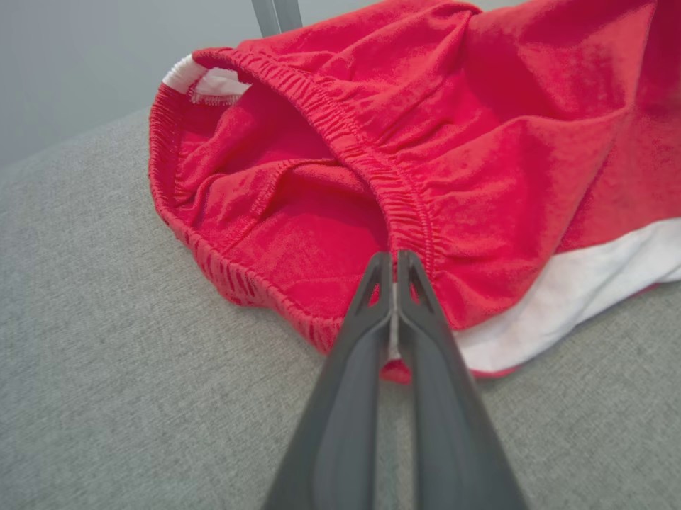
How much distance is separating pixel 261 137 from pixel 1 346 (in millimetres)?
154

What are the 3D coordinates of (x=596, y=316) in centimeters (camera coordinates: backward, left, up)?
(-13.2, -10.7, -2.6)

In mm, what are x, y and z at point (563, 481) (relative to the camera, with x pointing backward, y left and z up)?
(-107, -74, -76)

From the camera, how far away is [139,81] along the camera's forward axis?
0.525 m

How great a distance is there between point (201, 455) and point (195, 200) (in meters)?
0.115

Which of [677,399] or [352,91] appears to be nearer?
[677,399]

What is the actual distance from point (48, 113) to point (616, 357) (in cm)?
67.9

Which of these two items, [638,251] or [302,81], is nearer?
[638,251]

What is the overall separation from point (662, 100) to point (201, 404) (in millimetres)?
221

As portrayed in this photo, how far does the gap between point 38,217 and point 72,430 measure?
0.143m

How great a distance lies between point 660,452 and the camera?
0.107 m

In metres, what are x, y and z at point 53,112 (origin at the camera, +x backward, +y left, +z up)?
(-0.501, 0.400, 0.200)

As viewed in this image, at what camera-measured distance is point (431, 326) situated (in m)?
0.074

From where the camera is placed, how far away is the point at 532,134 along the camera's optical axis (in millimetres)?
125

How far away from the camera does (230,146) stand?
7.30 inches

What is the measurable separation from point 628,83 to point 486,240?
83 mm

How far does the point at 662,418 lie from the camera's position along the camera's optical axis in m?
0.111

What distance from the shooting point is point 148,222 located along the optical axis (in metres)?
0.198

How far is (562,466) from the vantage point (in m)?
0.109

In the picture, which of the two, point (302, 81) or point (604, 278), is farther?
point (302, 81)

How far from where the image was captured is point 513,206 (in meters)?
0.127
